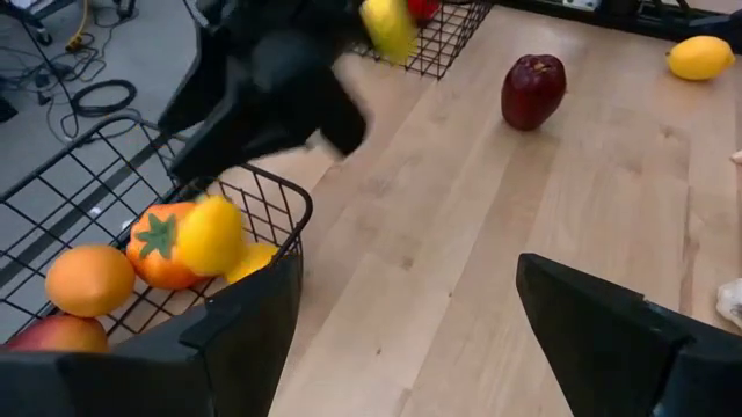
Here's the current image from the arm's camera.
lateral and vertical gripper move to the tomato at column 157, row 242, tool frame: left by 7.9 inches and down by 3.1 inches
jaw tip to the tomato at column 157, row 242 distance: 11.5 inches
